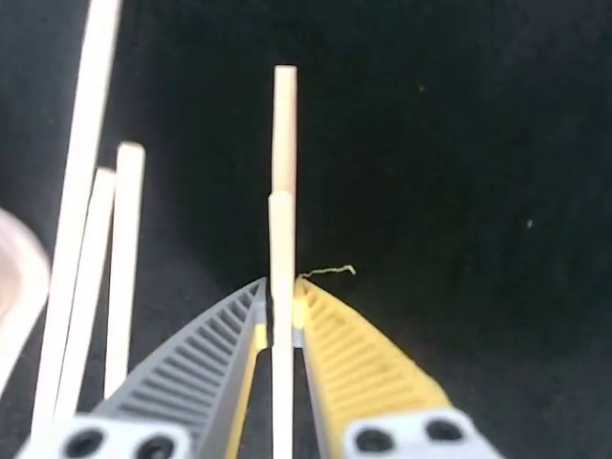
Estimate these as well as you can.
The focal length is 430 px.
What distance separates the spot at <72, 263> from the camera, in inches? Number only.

4.8

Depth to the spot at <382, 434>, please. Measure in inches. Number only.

2.9

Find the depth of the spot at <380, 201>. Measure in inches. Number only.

4.4

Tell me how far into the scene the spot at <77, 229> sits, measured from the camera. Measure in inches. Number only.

4.6

